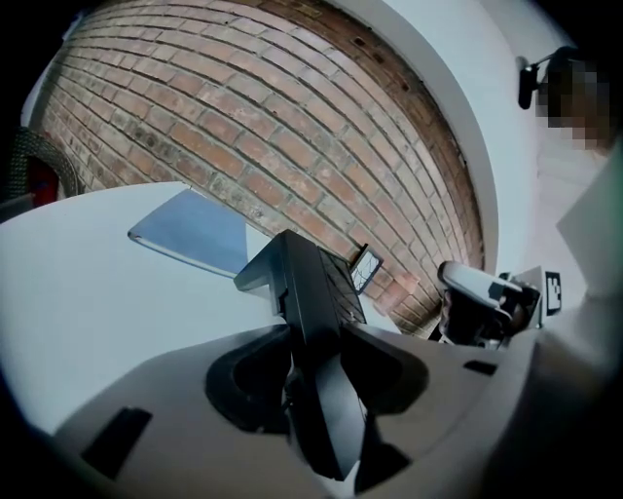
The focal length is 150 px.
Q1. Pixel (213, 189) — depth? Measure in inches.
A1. approx. 11.7 inches

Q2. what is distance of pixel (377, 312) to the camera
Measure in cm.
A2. approx. 48.4 centimeters

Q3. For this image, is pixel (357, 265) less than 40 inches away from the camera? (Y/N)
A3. Y

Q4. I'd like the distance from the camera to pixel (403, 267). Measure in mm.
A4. approx. 528 millimeters

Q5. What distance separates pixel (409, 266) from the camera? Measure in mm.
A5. approx. 533 millimeters

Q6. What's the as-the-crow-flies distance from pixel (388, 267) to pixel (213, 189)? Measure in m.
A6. approx. 0.600 meters

